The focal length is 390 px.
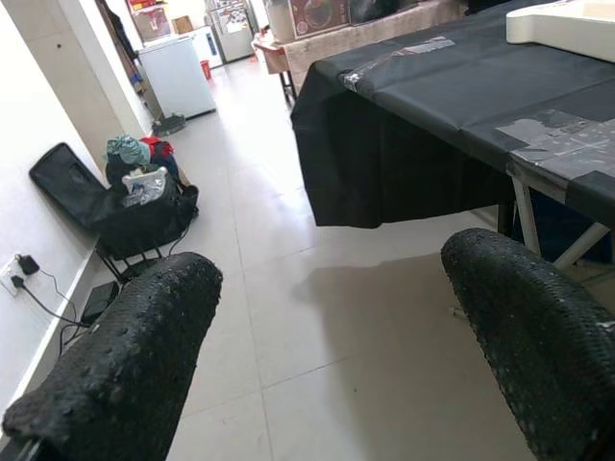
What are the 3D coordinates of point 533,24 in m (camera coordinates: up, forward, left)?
(0.258, 0.494, -0.283)

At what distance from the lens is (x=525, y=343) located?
0.07 meters

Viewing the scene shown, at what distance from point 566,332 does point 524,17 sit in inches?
22.67

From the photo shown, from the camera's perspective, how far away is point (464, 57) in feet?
1.68

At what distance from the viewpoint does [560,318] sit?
6.3 centimetres

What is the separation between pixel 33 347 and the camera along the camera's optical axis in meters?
1.15

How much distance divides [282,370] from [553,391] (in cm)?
97.0

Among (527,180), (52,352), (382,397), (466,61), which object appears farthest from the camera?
(52,352)

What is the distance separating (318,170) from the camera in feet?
2.97

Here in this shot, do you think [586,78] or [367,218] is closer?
[586,78]

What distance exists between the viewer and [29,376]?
3.601 feet

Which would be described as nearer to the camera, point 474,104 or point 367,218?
point 474,104

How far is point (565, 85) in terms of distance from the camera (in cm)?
35.3

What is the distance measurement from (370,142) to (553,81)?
1.634 feet

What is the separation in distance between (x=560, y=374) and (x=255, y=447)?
90.2cm

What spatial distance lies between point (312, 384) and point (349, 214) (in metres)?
0.41

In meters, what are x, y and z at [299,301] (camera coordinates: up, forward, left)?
(-0.213, 1.161, 0.030)

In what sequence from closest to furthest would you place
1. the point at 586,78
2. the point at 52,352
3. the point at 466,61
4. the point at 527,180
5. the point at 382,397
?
the point at 527,180 → the point at 586,78 → the point at 466,61 → the point at 382,397 → the point at 52,352

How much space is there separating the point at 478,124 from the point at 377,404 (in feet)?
2.27

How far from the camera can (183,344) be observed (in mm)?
77

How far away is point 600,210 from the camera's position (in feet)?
0.72

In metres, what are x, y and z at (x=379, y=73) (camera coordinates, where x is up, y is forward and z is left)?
(0.216, 0.545, -0.097)

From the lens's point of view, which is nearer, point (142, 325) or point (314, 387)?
point (142, 325)
